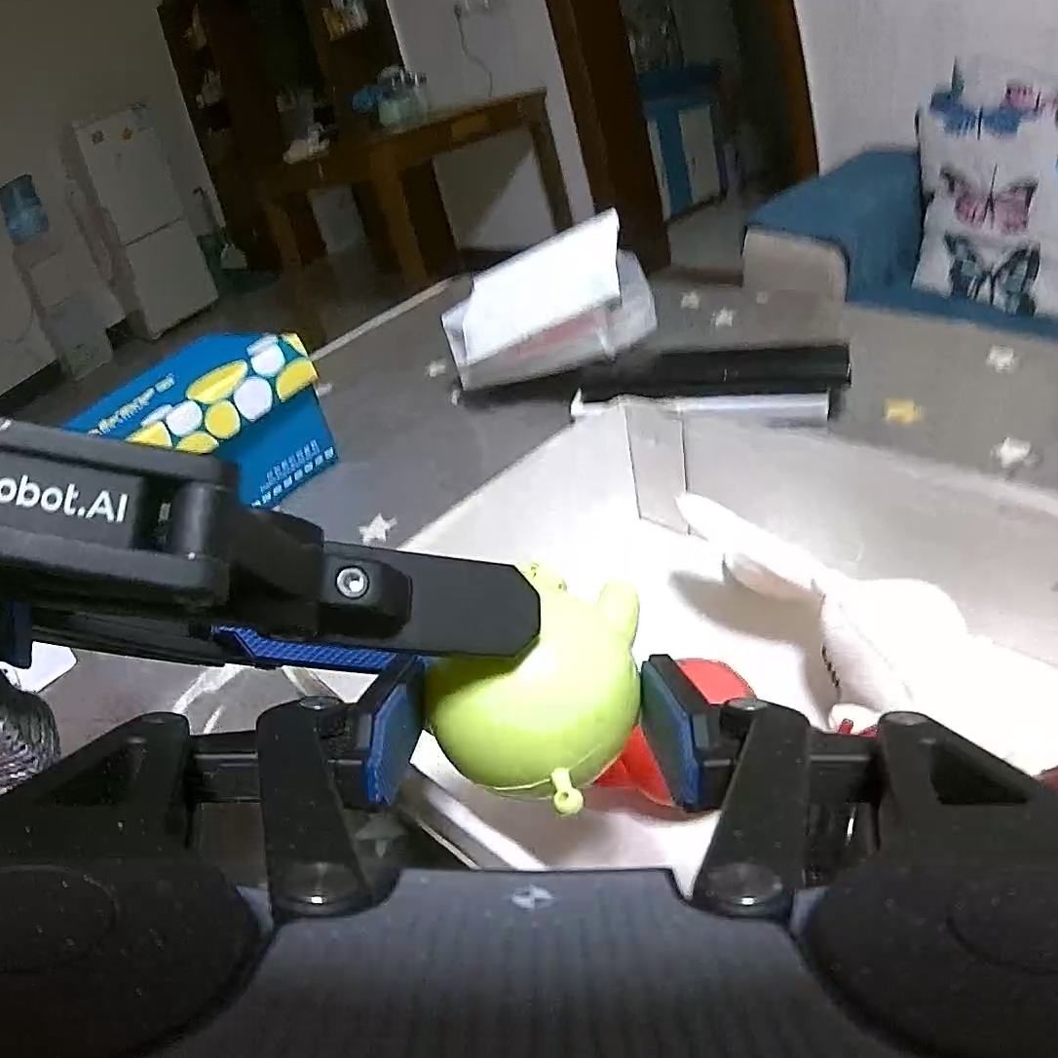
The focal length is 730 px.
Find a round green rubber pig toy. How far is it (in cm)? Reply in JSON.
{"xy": [532, 724], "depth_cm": 12.6}
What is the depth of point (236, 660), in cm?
16.7
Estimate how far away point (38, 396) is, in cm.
381.0
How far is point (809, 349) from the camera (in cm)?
39.7
